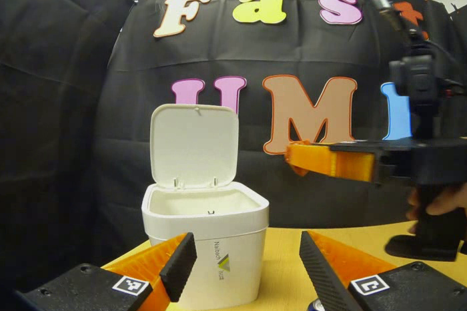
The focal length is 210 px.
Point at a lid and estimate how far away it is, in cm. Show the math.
Location: (193, 128)
Edges: (150, 145), (238, 147)
Apparent size = √((238 − 150)² + (147 − 145)²) = 88 px
True size ≈ 18.3 cm
Depth = focal length × true size / apparent size = 210 × 18.3 / 88 = 43.7 cm
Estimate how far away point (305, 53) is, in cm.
69.6
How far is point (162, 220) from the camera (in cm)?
22.3
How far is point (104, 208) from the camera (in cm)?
79.5
